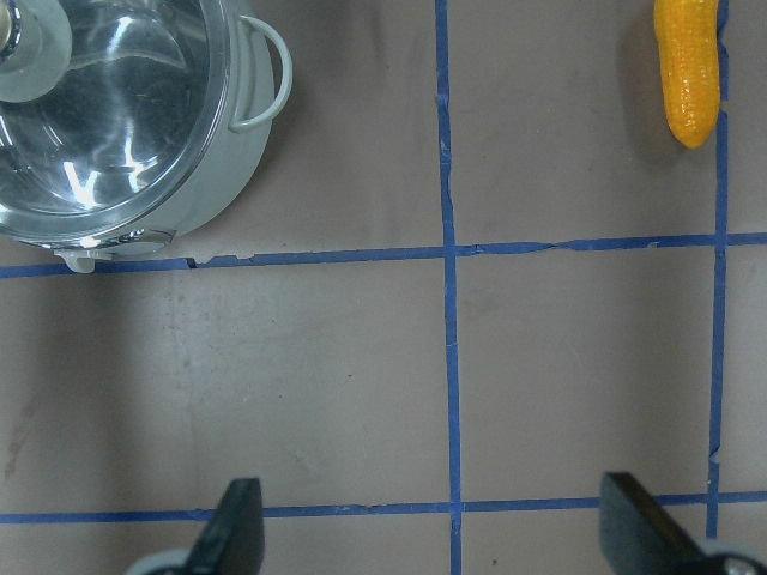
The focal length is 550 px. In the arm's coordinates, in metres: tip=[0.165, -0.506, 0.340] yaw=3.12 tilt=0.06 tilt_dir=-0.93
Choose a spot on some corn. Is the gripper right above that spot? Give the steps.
Corn: pixel (686, 23)
Spot straight below the gripper: (414, 333)
Offset right in the picture: about 0.216 m
Offset up in the picture: about 0.247 m
Picture right, in the arm's axes = (cos(yaw), sin(yaw)) = (cos(3.12), sin(3.12)) = (-1.000, 0.022)
Picture up, in the arm's axes = (-sin(yaw), cos(yaw)) = (-0.022, -1.000)
Move = offset right * picture right + offset up * picture up = 0.216 * (-1.000, 0.022) + 0.247 * (-0.022, -1.000) = (-0.221, -0.242) m
New position = tip + move = (0.165, -0.506) + (-0.221, -0.242) = (-0.056, -0.748) m
Length of the move = sqrt((-0.221)^2 + (-0.242)^2) = 0.328 m
Lined up (within 0.02 m)? 0.328 >= 0.02, so no
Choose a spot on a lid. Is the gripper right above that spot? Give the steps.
Lid: pixel (104, 138)
Spot straight below the gripper: (414, 333)
Offset right in the picture: about -0.225 m
Offset up in the picture: about 0.159 m
Picture right, in the arm's axes = (cos(yaw), sin(yaw)) = (cos(3.12), sin(3.12)) = (-1.000, 0.022)
Picture up, in the arm's axes = (-sin(yaw), cos(yaw)) = (-0.022, -1.000)
Move = offset right * picture right + offset up * picture up = -0.225 * (-1.000, 0.022) + 0.159 * (-0.022, -1.000) = (0.222, -0.164) m
New position = tip + move = (0.165, -0.506) + (0.222, -0.164) = (0.387, -0.670) m
Length of the move = sqrt(0.222^2 + (-0.164)^2) = 0.276 m
Lined up (within 0.02 m)? 0.276 >= 0.02, so no
